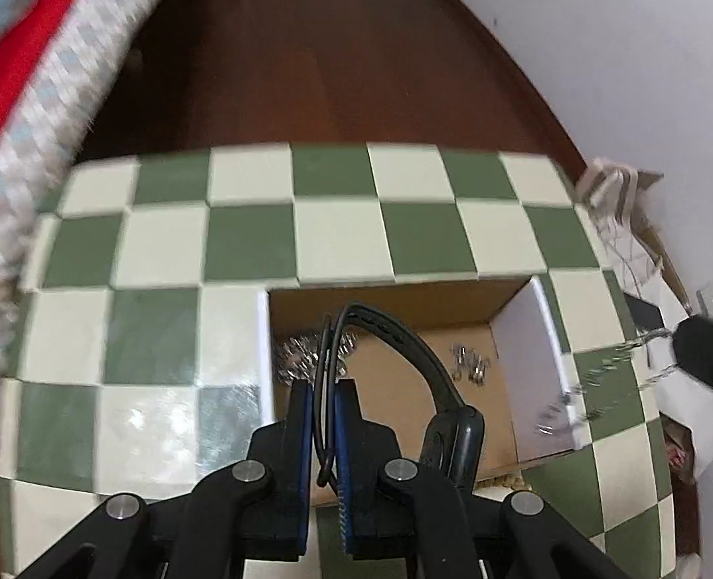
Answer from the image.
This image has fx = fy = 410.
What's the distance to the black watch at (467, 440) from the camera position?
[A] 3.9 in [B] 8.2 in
A
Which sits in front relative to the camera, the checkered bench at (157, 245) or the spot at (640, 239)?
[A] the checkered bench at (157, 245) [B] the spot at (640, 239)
A
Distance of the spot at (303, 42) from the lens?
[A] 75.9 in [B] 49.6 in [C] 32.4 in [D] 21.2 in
B
